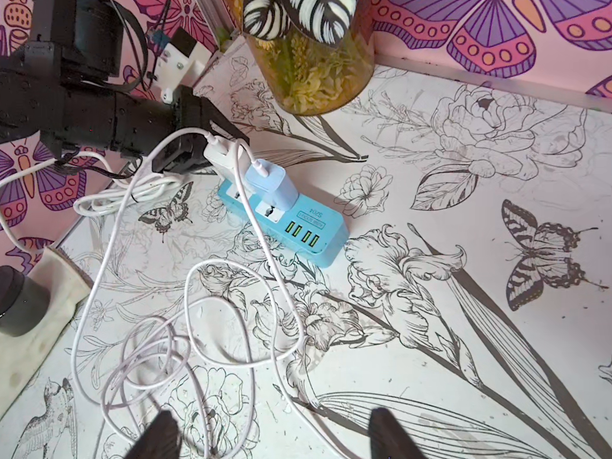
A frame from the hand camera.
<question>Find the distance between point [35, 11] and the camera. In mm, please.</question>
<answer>276 millimetres from the camera.</answer>
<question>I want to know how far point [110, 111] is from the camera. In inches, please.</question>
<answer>The camera is 12.3 inches from point [110, 111].</answer>
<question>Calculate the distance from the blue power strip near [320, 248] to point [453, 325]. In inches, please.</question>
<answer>My estimate is 5.1 inches.</answer>
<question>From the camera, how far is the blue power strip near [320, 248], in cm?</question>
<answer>34.0 centimetres or so.</answer>
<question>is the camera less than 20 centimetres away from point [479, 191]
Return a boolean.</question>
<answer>false</answer>
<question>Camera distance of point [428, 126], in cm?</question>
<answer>41.0 centimetres from the camera.</answer>
